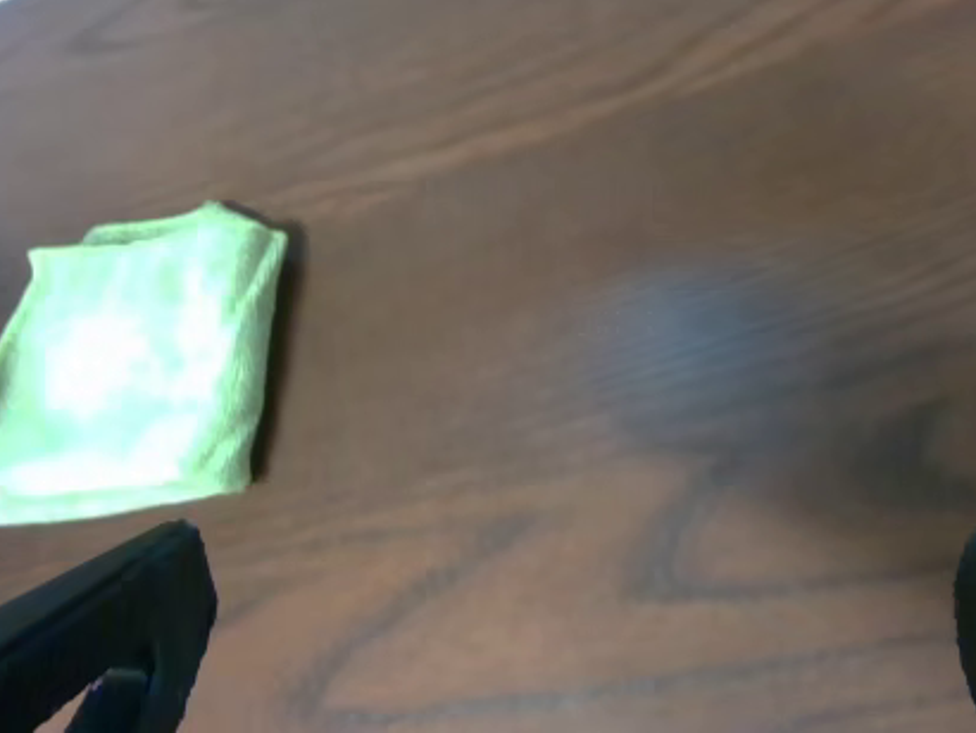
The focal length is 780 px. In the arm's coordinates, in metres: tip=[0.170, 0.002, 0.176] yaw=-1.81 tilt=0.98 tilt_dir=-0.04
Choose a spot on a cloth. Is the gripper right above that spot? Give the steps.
Cloth: at (98, 427)
Where the gripper would land: (736, 685)
Offset right in the picture: about -0.266 m
Offset up in the picture: about 0.104 m
Picture right, in the arm's axes = (cos(yaw), sin(yaw)) = (cos(-1.81), sin(-1.81)) = (-0.237, -0.972)
Picture up, in the arm's axes = (-sin(yaw), cos(yaw)) = (0.972, -0.237)
Move = offset right * picture right + offset up * picture up = -0.266 * (-0.237, -0.972) + 0.104 * (0.972, -0.237) = (0.164, 0.234) m
New position = tip + move = (0.170, 0.002) + (0.164, 0.234) = (0.334, 0.236) m
Distance to move = sqrt(0.164^2 + 0.234^2) = 0.286 m
Lined up (within 0.02 m)? 0.286 >= 0.02, so no
